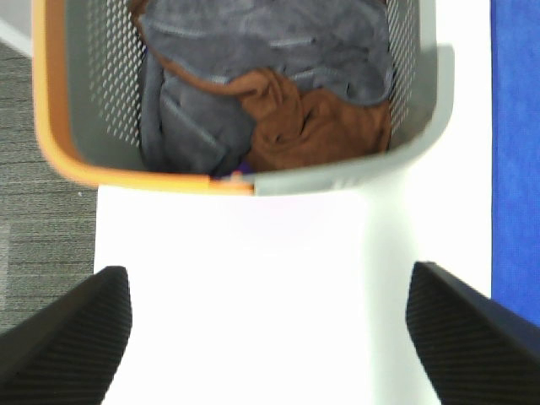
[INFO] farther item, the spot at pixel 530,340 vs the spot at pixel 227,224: the spot at pixel 227,224
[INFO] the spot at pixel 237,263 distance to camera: 439 millimetres
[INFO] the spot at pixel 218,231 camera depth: 447 millimetres
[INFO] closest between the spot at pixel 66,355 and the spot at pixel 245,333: the spot at pixel 66,355
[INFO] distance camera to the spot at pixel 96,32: 348 millimetres
